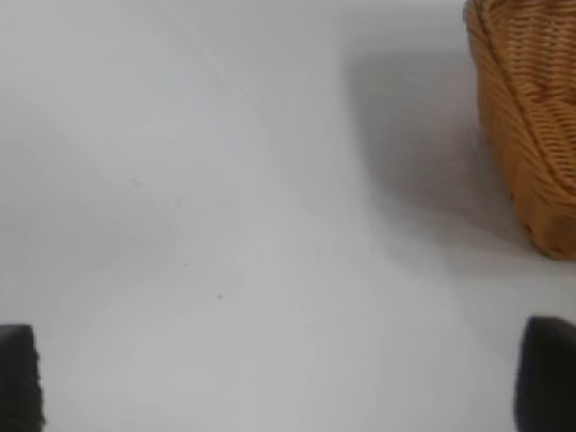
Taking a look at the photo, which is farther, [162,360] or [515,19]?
[515,19]

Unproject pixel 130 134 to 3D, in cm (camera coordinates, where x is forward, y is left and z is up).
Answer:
(48.4, 10.1, 5.2)

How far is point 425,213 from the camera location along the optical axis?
17.95 inches

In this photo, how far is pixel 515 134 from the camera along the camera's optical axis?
412 millimetres

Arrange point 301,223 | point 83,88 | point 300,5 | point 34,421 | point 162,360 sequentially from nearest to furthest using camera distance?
1. point 34,421
2. point 162,360
3. point 301,223
4. point 83,88
5. point 300,5

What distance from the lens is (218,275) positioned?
1.370 ft

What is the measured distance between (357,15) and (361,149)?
147mm

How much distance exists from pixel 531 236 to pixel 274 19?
26.2cm

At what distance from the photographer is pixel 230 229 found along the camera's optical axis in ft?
1.441

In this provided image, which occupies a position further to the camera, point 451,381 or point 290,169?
point 290,169

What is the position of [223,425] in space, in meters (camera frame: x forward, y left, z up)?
(0.362, 0.031, -0.101)

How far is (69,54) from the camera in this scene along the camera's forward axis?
1.746ft

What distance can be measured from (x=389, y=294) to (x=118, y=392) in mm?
153

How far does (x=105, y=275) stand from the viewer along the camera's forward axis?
0.413 m

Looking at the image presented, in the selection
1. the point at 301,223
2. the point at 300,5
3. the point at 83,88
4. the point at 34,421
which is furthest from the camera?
the point at 300,5

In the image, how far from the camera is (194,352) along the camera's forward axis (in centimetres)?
38.6

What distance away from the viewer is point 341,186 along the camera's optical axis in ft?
1.529

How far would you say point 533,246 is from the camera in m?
0.443

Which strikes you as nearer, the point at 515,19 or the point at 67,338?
the point at 67,338

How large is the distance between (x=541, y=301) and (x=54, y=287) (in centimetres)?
26.8

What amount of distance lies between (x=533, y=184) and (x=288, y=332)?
151mm

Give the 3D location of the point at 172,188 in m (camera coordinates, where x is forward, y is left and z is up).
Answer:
(0.456, 0.070, 0.017)

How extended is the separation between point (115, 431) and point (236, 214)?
145 millimetres
